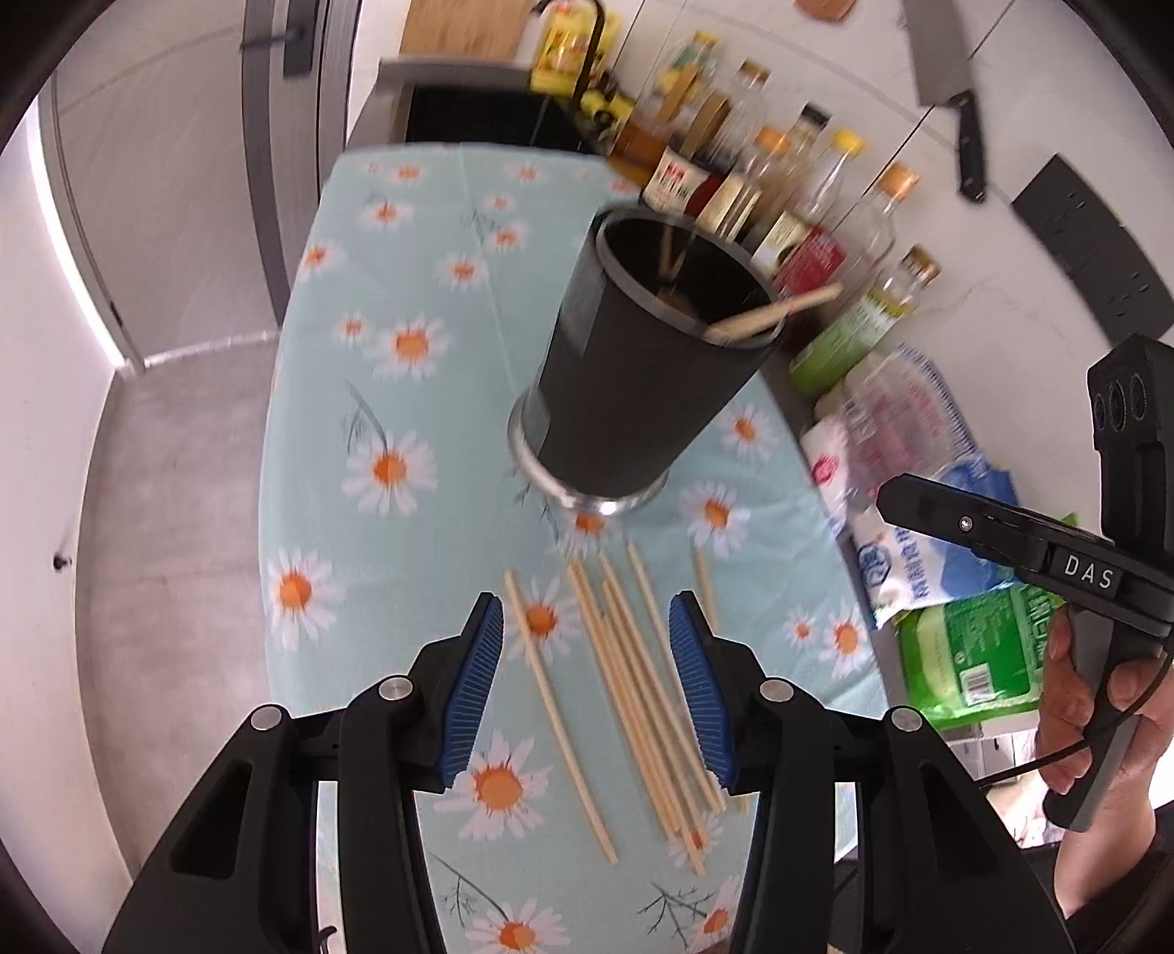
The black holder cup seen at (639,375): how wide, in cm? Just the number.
9.2
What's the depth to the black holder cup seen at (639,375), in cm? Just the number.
19.4
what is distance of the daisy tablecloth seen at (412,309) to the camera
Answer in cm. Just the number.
32.9
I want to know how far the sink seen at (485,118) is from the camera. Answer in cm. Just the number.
72.1
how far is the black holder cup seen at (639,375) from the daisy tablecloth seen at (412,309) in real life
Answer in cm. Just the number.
23.6
